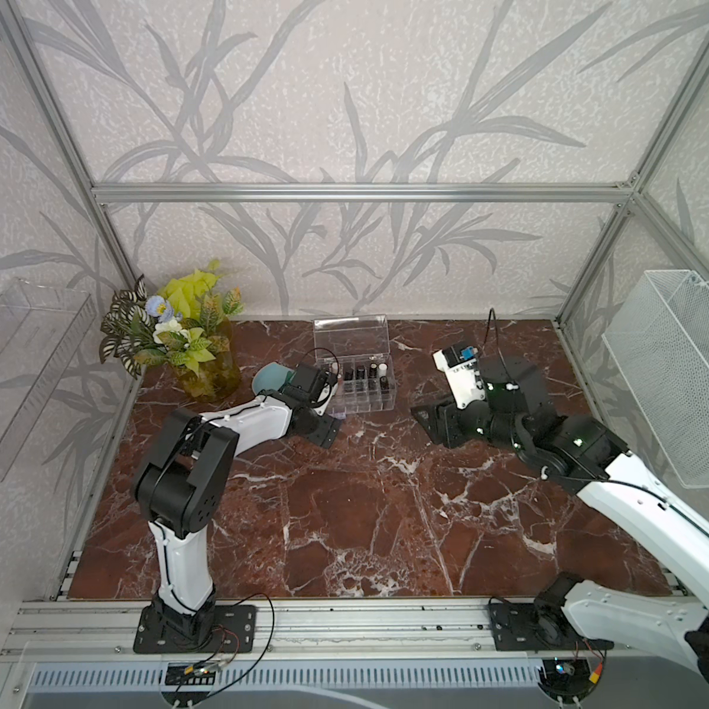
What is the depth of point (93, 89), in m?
0.821
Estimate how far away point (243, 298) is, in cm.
121.9
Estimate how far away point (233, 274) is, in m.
1.165
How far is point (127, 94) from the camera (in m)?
0.827
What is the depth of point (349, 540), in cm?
85.1
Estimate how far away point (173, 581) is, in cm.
59.4
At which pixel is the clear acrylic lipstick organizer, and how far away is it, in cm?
(362, 341), 118.3 cm
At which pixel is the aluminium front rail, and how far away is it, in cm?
(38, 628), 76.7 cm
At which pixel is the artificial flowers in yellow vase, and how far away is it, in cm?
(184, 325), 89.8 cm
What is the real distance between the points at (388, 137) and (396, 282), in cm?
38.9
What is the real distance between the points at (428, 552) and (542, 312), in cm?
79.0
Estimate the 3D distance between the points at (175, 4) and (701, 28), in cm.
90.3
